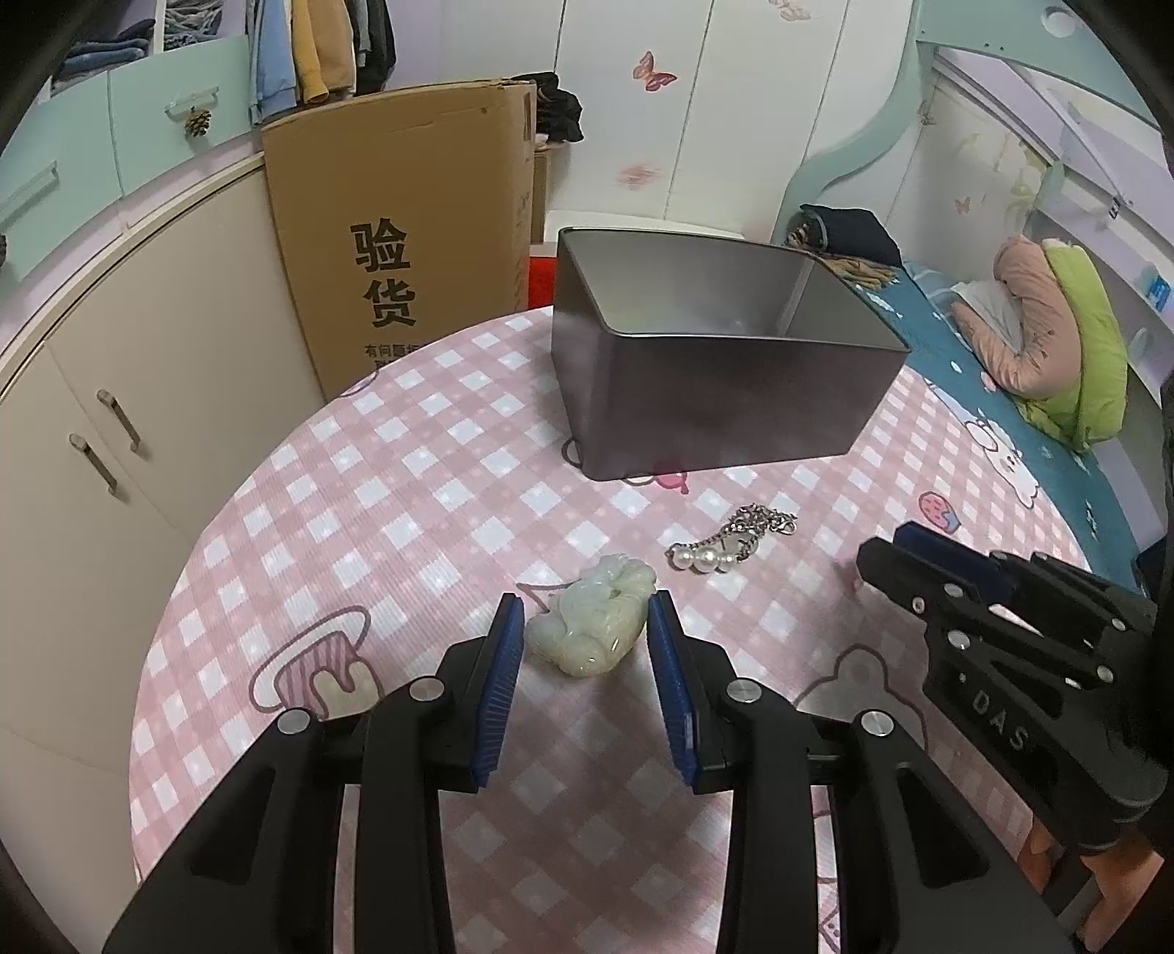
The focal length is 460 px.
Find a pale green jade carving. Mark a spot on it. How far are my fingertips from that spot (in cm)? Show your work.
Where the fingertips would meet: pixel (588, 610), depth ≈ 13.1 cm
Pale green jade carving: pixel (591, 624), depth ≈ 12.1 cm
Ahead = object depth - fingertip depth = 12.1 - 13.1 = -1.0 cm
Right of the fingertips ≈ 0.1 cm
Down from the fingertips ≈ 0.2 cm
Straight-line distance = √(ahead² + right² + down²) = √((-1.0)² + 0.1² + 0.2²) = 1.0 cm
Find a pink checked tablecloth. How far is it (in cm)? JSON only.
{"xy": [412, 470], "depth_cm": 17.7}
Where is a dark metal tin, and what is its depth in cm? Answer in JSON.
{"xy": [723, 368], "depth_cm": 14.4}
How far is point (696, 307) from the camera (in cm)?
22.6
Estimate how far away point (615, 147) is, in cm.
108.3
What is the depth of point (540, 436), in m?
0.195
